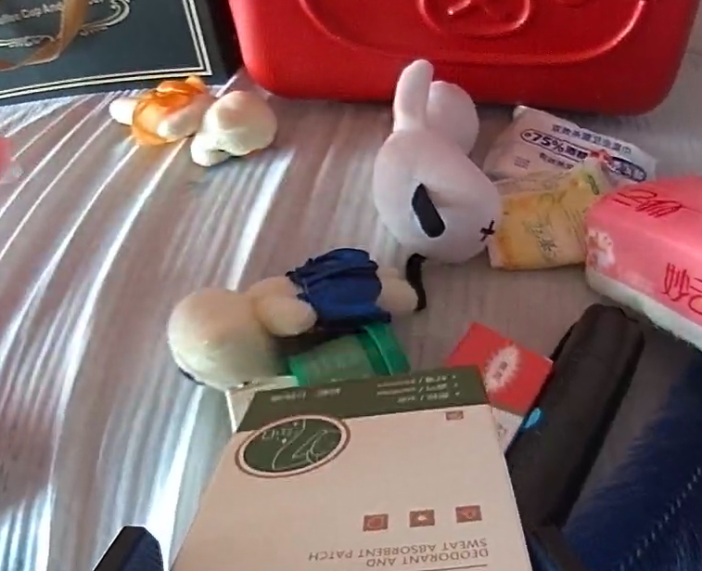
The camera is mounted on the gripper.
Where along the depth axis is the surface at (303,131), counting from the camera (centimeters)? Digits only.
36.4
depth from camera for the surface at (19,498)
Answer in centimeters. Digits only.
22.8
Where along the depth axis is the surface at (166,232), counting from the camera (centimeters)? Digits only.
32.0
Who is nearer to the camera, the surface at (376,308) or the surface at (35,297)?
surface at (376,308)
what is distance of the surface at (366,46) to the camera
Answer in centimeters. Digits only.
32.1
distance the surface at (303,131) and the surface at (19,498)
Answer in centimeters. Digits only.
27.2
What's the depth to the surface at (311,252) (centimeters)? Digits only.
30.3
